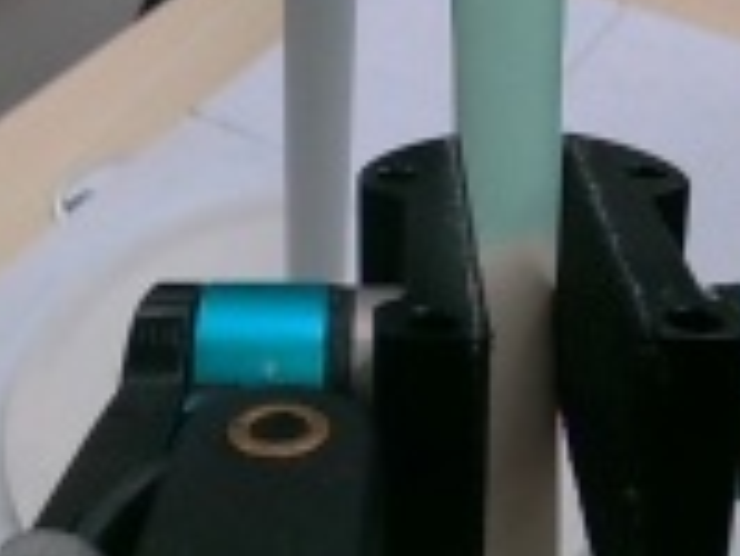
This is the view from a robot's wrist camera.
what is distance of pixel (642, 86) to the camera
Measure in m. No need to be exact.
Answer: 0.58
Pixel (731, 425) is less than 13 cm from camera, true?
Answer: Yes.
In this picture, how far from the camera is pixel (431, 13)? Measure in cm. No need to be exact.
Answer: 63
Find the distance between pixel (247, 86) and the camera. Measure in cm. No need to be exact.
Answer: 57
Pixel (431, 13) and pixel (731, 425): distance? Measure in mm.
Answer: 568
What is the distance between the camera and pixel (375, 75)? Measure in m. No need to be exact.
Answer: 0.58
